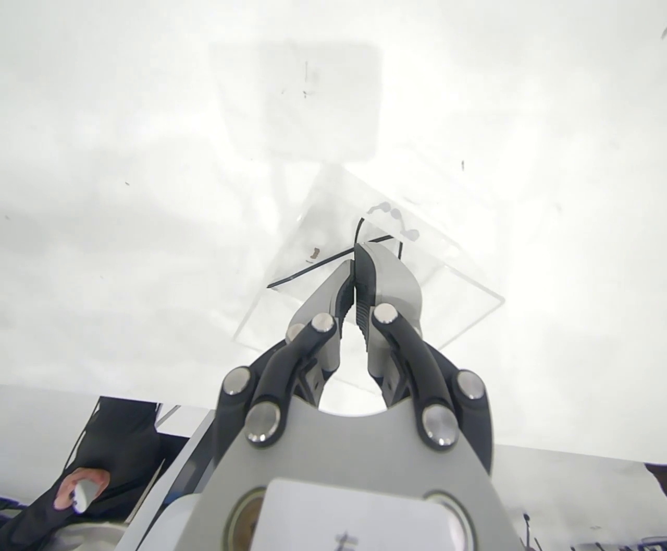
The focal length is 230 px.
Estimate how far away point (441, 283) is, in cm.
14.7
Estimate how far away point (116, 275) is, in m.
0.147
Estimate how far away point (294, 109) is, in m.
0.099
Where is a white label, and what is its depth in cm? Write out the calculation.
Pixel: (313, 517)
Edge pixels: (260, 514), (453, 514)
Span in the image = 453 − 260 = 193 px
True span ≈ 3.8 cm
Distance = focal length × true span ÷ span in the image = 230 × 3.8 ÷ 193 = 4.5 cm
